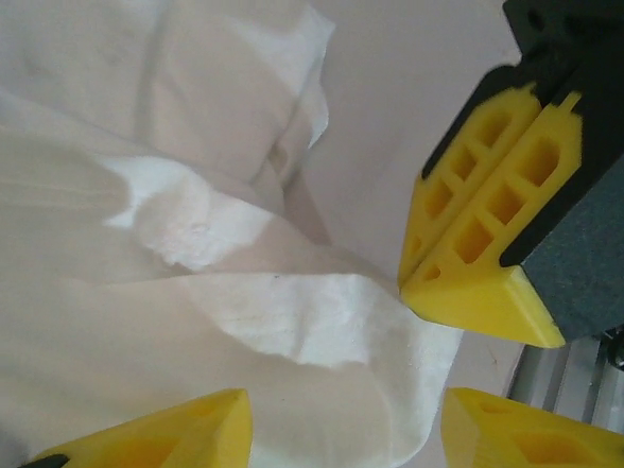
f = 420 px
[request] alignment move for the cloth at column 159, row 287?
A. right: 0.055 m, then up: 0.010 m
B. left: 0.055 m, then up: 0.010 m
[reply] B
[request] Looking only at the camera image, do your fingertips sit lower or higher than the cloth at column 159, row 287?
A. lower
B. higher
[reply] A
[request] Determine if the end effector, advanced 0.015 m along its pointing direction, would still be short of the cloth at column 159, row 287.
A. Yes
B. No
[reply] A
